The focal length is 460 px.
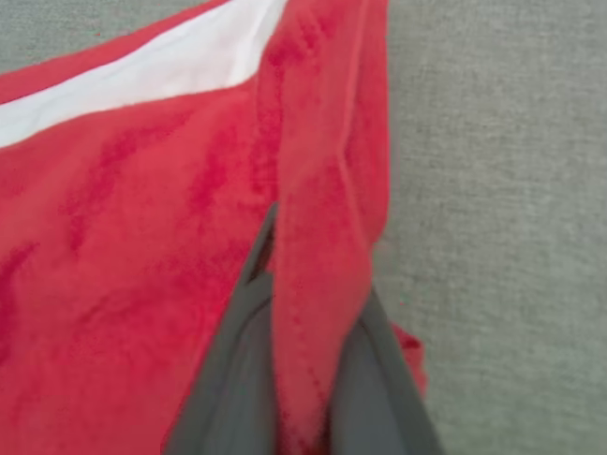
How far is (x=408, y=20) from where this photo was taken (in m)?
0.150

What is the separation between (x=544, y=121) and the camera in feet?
0.422

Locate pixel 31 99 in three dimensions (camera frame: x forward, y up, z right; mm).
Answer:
(156, 44, -95)

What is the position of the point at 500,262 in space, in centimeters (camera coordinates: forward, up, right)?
(11.7, -0.9, 5.0)

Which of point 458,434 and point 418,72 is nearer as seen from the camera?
point 458,434

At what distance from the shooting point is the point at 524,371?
10.8cm

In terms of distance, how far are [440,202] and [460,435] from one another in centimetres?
5.7

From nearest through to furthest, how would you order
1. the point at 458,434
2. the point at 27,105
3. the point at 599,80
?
the point at 458,434 → the point at 599,80 → the point at 27,105

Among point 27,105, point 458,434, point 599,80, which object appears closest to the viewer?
point 458,434

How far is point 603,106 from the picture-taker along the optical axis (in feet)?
0.417

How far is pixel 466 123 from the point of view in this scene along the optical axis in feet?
0.435

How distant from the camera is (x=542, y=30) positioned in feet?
0.460

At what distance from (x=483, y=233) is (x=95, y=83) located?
13.0 cm

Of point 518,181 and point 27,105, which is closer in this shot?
point 518,181

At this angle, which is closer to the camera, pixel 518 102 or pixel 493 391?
pixel 493 391

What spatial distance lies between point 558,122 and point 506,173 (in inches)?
0.90

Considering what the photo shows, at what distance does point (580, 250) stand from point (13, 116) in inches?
6.99

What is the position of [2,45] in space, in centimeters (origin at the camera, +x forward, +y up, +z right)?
(18.5, 7.6, -12.6)

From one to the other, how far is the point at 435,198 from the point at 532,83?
0.048 meters

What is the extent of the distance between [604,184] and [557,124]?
0.021 meters

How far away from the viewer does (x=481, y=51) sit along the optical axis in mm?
141

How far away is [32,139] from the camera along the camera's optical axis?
5.50 inches

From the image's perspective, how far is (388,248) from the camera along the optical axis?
0.402 feet
